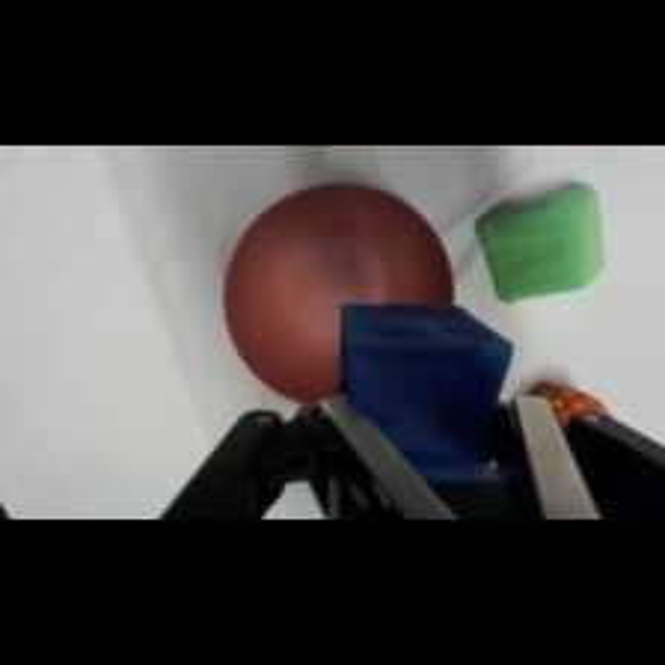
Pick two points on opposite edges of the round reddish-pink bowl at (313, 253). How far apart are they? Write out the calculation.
Actual span ≈ 16.9 cm
Edges: (239, 348), (418, 211)
Span in pixels = √((418 − 239)² + (348 − 211)²) = 225 px
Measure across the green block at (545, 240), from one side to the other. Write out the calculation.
Actual span ≈ 7.5 cm
Edges: (533, 201), (560, 289)
Span in pixels = √((560 − 533)² + (289 − 201)²) = 92 px
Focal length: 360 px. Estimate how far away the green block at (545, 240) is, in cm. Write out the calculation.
Distance from the camera = focal length × actual span ÷ span in pixels = 360 × 7.5 ÷ 92 = 29.3 cm
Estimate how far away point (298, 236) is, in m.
0.301
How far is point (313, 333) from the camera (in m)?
0.333
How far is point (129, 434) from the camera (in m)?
0.356
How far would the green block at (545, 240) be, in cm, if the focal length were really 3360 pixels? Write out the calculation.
Distance from the camera = focal length × actual span ÷ span in pixels = 3360 × 7.5 ÷ 92 = 273.9 cm
